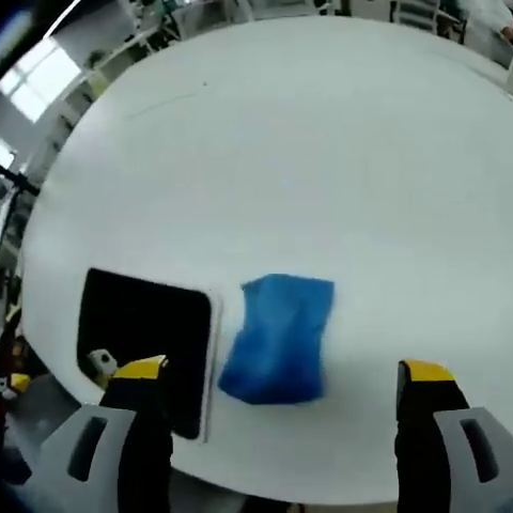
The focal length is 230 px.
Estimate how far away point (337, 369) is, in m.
0.17
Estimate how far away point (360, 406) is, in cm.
15.5
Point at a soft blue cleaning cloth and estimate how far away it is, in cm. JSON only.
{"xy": [271, 368], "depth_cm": 15.5}
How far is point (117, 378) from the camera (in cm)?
7.3
